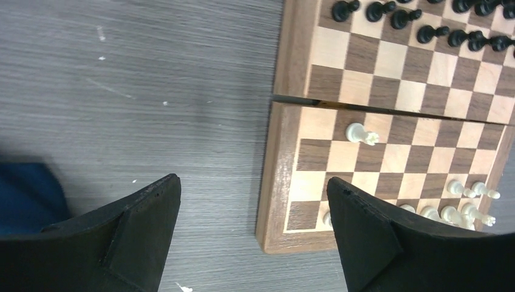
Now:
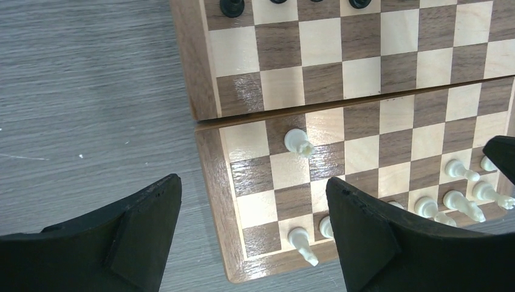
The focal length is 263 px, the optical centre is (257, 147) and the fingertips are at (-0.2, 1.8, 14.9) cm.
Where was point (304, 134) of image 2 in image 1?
[363, 129]
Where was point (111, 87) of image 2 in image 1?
[213, 49]
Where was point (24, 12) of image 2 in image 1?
out of view
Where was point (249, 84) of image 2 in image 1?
[333, 77]
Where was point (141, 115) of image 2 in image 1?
[229, 80]
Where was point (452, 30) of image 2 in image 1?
[475, 79]
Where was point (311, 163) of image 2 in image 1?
[358, 156]
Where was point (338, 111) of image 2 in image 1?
[389, 117]
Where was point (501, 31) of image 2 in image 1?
[503, 89]
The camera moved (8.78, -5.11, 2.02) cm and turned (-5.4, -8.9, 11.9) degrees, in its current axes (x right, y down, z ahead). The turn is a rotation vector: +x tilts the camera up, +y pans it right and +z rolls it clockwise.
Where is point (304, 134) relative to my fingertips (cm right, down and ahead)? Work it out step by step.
Match in image 1: (363, 129)
Lens distortion: small
With the camera's turn undone = (363, 129) rotated by (5.4, 8.9, -11.9) degrees = (406, 73)
Shift in x = 406 − 304 = 102 px
Pixels from centre = 406 − 257 = 149 px
Depth = (focal length × move right − pixels from centre × move ahead) ÷ shift = (263 × 8.78 − 149 × 2.02) ÷ 102 = (2309.14 − 300.98) ÷ 102 = 2008.16 ÷ 102 = 19.7 cm
Right of the camera = (x − centre x) × depth ÷ focal length = (304 − 257) × 19.7 ÷ 263 = 3.5 cm
Down from the camera = (y − centre y) × depth ÷ focal length = (134 − 147) × 19.7 ÷ 263 = -1.0 cm
Offset = (right, down, depth) − fingertips = (3.5, -1.0, 19.7) − (-0.2, 1.8, 14.9) = (3.7, -2.8, 4.8) cm
Would the fingertips close on that exact spot? no
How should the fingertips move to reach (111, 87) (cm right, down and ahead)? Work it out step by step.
Match in image 1: (213, 49)
Lens distortion: small
With the camera's turn undone = (213, 49) rotated by (5.4, 8.9, -11.9) degrees = (231, 29)
Shift in x = 231 − 111 = 120 px
Pixels from centre = 231 − 257 = -26 px
Depth = (focal length × move right − pixels from centre × move ahead) ÷ shift = (263 × 8.78 − (-26) × 2.02) ÷ 120 = (2309.14 − (-52.52)) ÷ 120 = 2361.66 ÷ 120 = 19.7 cm
Right of the camera = (x − centre x) × depth ÷ focal length = (111 − 257) × 19.7 ÷ 263 = -10.9 cm
Down from the camera = (y − centre y) × depth ÷ focal length = (87 − 147) × 19.7 ÷ 263 = -4.5 cm
Offset = (right, down, depth) − fingertips = (-10.9, -4.5, 19.7) − (-0.2, 1.8, 14.9) = (-10.7, -6.3, 4.8) cm
Would the fingertips close on that exact spot? no
